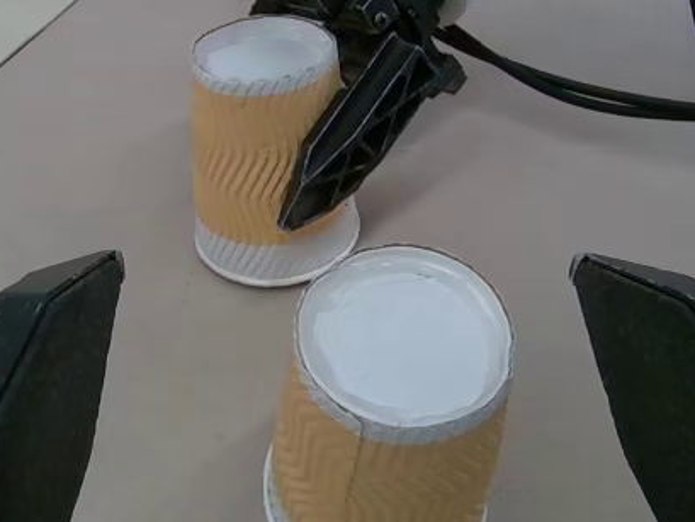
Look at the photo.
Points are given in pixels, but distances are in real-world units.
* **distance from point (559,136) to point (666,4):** 0.18 meters
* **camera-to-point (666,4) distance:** 0.45 meters
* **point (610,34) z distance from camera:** 0.42 meters
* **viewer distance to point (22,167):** 0.31 meters
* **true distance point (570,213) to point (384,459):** 0.20 meters
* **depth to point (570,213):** 0.31 meters
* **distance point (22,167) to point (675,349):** 0.30 meters
